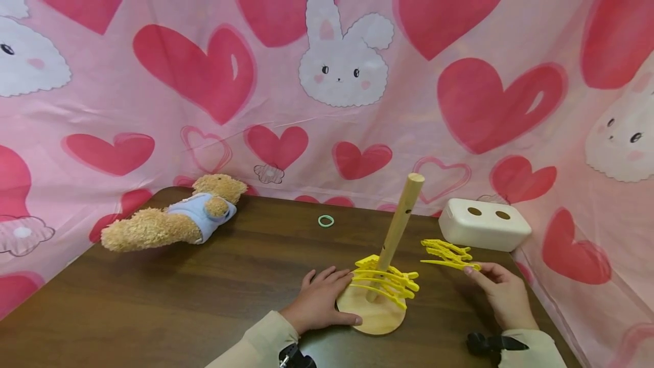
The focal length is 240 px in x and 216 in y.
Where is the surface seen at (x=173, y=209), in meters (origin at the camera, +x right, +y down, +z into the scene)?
(-0.347, 0.067, 0.534)

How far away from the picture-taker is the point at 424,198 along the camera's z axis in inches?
26.73

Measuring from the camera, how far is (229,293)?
0.47 m

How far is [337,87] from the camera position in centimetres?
48.9

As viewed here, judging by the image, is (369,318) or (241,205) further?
(241,205)

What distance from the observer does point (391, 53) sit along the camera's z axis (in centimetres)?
44.3

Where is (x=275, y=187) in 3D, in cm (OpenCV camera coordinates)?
(-15.7, 1.6, 71.0)

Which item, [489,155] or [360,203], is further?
[360,203]

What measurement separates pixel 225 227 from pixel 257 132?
0.935ft

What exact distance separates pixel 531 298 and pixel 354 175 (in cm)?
49.6

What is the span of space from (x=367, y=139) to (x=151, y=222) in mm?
482

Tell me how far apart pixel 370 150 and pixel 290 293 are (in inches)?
15.92

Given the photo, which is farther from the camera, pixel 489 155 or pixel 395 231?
pixel 489 155

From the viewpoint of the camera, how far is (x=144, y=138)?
0.56m

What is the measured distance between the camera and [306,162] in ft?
2.08

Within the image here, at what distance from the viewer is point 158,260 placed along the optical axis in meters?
0.53

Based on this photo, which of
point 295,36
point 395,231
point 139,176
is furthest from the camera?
point 139,176

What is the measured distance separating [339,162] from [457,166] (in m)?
0.30

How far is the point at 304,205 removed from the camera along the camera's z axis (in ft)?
2.29

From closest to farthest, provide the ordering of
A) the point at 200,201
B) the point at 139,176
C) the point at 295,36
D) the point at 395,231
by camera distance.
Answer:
the point at 395,231
the point at 295,36
the point at 200,201
the point at 139,176

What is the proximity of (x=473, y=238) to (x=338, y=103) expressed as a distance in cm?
48.3

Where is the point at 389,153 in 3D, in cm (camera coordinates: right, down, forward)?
(15.7, -8.3, 60.7)

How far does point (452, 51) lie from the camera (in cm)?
44.9
